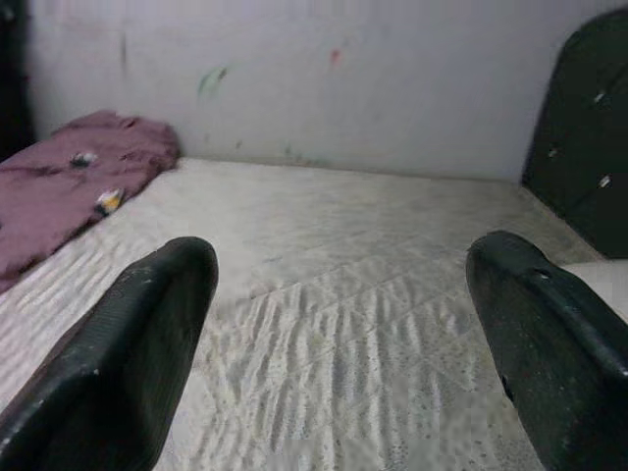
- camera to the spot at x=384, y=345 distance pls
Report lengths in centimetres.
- 66.0 cm.
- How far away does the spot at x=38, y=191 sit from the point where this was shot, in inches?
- I'd estimate 42.7 in.
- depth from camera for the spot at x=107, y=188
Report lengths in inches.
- Somewhere near 44.0 in.
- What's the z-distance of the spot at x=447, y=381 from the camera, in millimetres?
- Roughly 603 mm from the viewpoint.
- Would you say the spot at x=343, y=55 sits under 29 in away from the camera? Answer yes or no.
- No.
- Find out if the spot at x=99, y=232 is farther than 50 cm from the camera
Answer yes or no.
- Yes.
